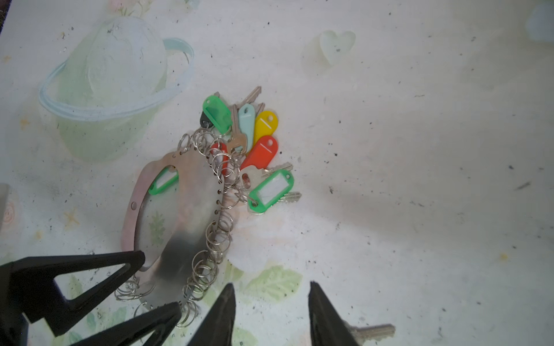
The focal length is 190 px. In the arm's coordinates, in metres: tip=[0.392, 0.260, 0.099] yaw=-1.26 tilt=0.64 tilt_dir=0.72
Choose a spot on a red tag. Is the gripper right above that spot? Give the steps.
Red tag: at (266, 147)
Going straight down, the gripper lands at: (296, 252)
Offset right in the picture ≈ -0.028 m
Offset up in the picture ≈ 0.094 m
Picture right, in the arm's axes = (cos(yaw), sin(yaw)) = (cos(-1.26), sin(-1.26)) = (0.306, -0.952)
Picture up, in the arm's axes = (-sin(yaw), cos(yaw)) = (0.952, 0.306)
Move = offset right · picture right + offset up · picture up = -0.028 · (0.306, -0.952) + 0.094 · (0.952, 0.306) = (0.081, 0.055) m
New position = tip + move = (0.392, 0.260) + (0.081, 0.055) = (0.473, 0.315) m
Distance to move = √(0.081² + 0.055²) = 0.098 m
Lined up (within 0.02 m)? 0.098 ≥ 0.02, so no
